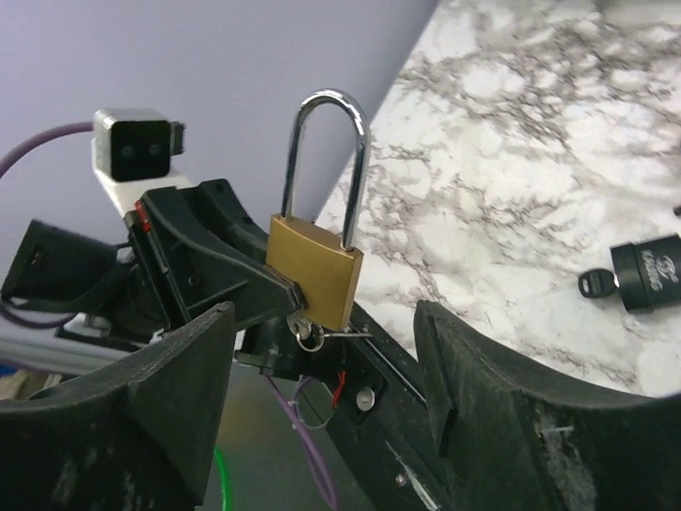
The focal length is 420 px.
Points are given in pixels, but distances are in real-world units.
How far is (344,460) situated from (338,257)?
1.326 feet

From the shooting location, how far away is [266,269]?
0.224 meters

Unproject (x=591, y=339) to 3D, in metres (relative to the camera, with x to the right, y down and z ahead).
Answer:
(0.215, 0.070, 0.360)

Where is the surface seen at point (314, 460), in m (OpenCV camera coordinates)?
(-0.039, 0.268, 0.552)

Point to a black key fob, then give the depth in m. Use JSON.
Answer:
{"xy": [598, 283], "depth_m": 0.352}

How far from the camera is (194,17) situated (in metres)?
0.585

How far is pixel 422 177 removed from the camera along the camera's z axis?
23.09 inches

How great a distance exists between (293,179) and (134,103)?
1.664 feet

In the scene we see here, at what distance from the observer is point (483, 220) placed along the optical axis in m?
0.485

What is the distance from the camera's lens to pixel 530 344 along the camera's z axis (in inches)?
15.66

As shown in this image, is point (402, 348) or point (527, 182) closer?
point (527, 182)

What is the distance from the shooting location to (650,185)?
0.365 meters

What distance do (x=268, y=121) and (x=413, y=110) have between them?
0.239m

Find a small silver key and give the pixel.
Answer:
[304,329]

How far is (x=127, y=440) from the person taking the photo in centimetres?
7.9

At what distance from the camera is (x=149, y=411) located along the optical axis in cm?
8.8

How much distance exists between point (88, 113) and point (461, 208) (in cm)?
52.1

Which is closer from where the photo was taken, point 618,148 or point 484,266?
point 618,148

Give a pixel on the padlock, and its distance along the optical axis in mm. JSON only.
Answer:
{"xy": [314, 269], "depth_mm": 208}

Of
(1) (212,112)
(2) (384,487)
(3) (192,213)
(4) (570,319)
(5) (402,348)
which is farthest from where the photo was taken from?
(1) (212,112)
